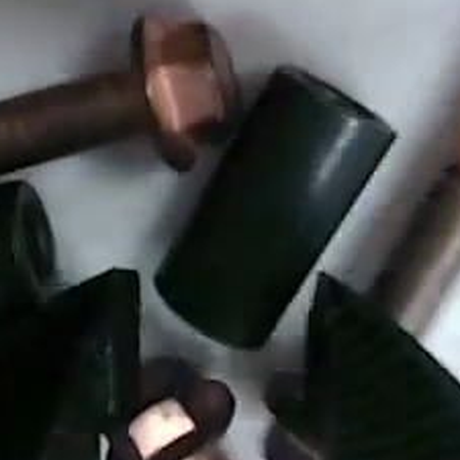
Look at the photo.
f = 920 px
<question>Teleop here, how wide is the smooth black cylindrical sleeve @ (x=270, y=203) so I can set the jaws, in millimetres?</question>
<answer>Around 19 millimetres across.</answer>
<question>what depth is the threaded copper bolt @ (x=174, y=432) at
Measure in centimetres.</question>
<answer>Its depth is about 13.1 centimetres.</answer>
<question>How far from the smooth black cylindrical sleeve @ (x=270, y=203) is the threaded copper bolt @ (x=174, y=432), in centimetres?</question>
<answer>Around 3.6 centimetres.</answer>
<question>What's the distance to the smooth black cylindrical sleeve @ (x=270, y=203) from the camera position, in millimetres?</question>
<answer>122 millimetres, roughly.</answer>
